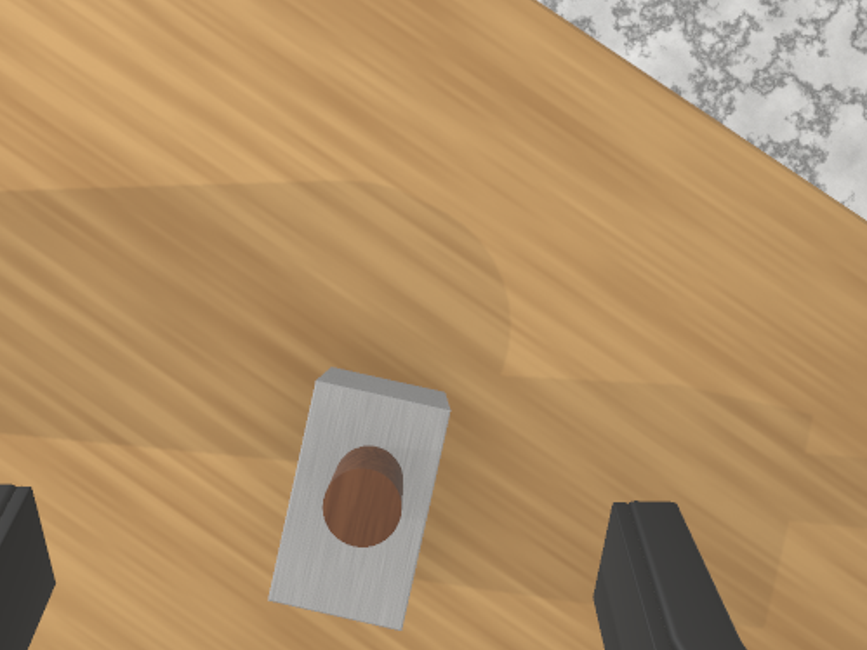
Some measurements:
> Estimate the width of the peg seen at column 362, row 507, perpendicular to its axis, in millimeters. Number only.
21
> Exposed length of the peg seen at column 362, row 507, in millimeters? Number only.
34
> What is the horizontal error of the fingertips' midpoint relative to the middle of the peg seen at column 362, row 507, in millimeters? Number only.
15
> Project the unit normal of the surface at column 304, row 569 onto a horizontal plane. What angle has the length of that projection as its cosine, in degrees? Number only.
90
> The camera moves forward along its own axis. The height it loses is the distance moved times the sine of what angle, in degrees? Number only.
88
